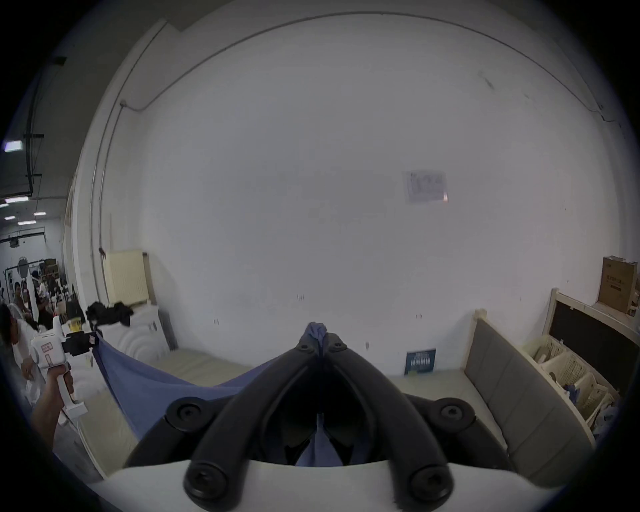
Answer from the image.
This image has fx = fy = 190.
If you stretched a string from pixel (244, 340) straight to pixel (453, 370), how long would it be? approx. 127.5 centimeters
Say which is nearer to the lens: pixel (169, 143) or pixel (457, 320). pixel (457, 320)
Distance of pixel (307, 201) from the lens? approx. 90.7 centimeters
distance pixel (455, 321) and pixel (307, 201) approx. 100.8 centimeters
From this vantage point, how far off is pixel (455, 321)? approx. 81.1 centimeters
